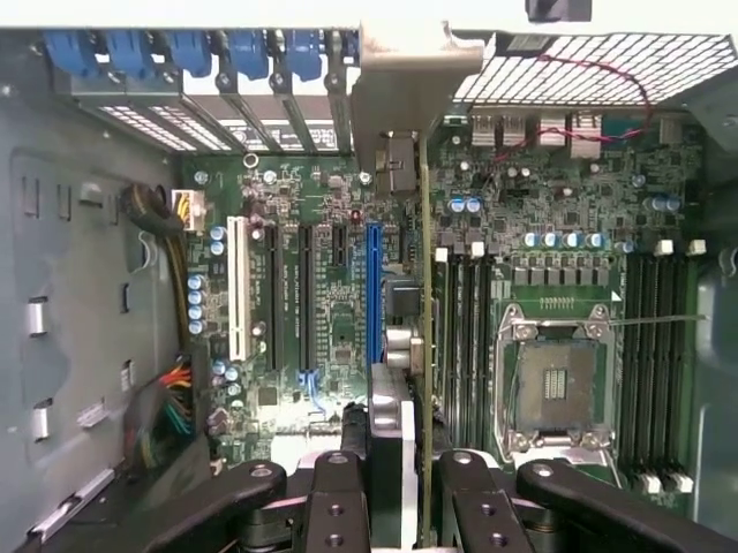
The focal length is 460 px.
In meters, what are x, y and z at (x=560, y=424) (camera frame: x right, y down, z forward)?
(0.123, 0.091, 0.288)

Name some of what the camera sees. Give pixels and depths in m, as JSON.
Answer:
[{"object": "open processor socket", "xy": [559, 385], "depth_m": 0.287}, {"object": "gpu", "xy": [422, 346], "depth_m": 0.126}]

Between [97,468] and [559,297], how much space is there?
26.4 cm

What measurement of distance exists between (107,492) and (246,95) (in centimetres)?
17.6

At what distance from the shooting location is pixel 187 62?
6.21 inches

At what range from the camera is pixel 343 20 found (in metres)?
0.127

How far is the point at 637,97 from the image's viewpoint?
0.228 m

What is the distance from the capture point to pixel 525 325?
0.281 m

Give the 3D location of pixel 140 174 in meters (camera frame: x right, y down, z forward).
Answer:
(-0.119, -0.056, 0.236)

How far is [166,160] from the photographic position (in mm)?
265

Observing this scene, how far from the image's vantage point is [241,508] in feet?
0.291

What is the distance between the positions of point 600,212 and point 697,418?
0.146 meters

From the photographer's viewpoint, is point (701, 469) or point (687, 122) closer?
point (687, 122)

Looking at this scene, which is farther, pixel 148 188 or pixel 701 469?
pixel 701 469

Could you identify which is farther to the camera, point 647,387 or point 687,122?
point 647,387

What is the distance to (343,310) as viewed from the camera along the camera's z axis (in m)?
0.282

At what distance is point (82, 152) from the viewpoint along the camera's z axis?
0.187 metres

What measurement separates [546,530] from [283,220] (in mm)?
224
